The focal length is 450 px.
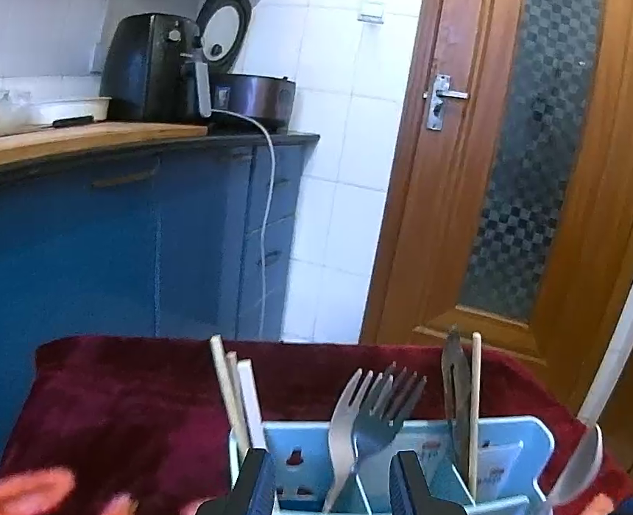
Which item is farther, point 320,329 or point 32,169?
point 320,329

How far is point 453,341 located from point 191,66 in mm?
997

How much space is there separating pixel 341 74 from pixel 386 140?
0.269 metres

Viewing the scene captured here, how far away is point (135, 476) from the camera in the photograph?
293 millimetres

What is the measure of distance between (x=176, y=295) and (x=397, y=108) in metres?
0.901

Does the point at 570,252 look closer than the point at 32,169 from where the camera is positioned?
No

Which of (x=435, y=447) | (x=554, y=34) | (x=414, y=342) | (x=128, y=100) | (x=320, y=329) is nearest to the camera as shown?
(x=435, y=447)

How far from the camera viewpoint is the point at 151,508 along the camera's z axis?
269mm

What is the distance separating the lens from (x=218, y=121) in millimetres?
1138

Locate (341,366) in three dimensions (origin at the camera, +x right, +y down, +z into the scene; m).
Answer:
(0.028, 0.120, 0.492)

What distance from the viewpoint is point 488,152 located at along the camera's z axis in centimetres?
131.0

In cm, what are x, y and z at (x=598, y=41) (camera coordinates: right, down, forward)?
(84.9, -72.7, 111.3)

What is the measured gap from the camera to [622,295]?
1.265m

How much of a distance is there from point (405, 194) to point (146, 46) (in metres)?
0.886

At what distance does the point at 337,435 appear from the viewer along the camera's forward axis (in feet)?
0.732

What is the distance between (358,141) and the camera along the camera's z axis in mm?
1452

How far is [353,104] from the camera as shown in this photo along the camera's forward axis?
4.673 feet

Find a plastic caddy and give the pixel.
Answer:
(494, 497)
